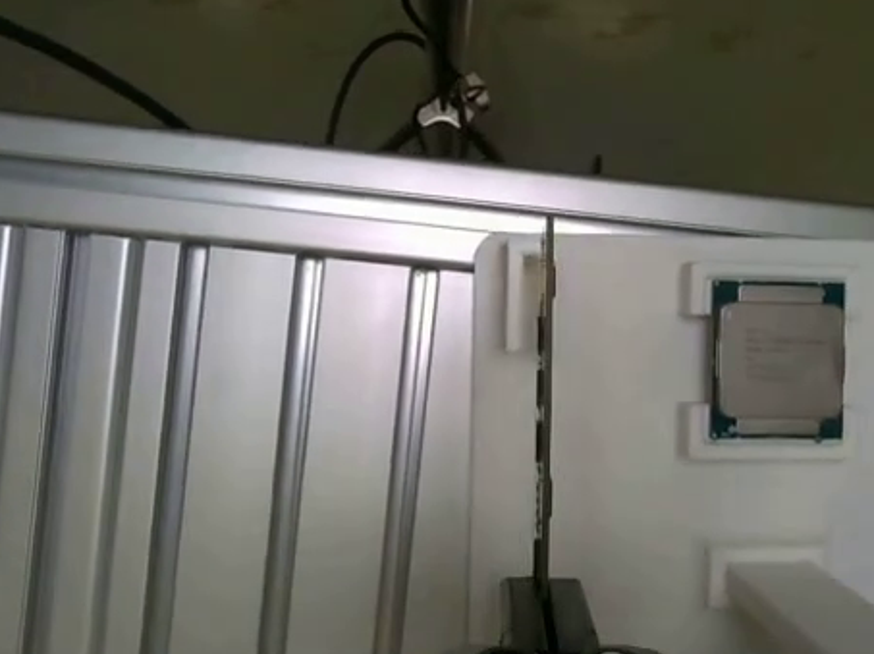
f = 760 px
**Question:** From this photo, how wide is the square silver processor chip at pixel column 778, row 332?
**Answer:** 4 cm

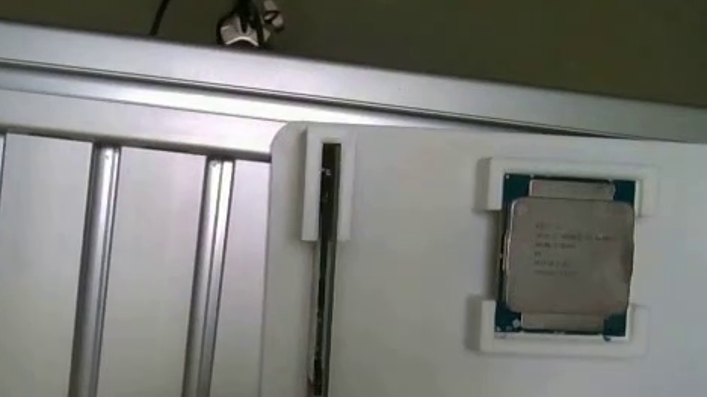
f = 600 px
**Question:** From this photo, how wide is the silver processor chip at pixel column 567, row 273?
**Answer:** 4 cm

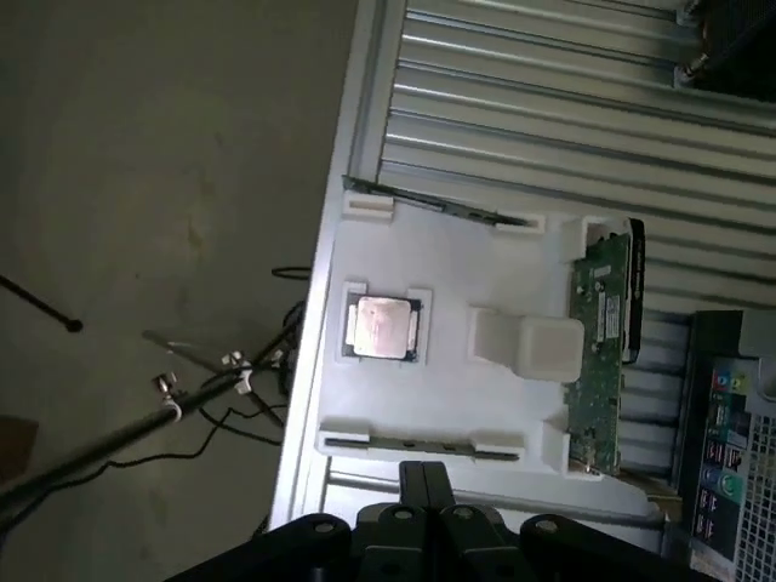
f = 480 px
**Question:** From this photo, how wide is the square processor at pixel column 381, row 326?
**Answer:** 5 cm

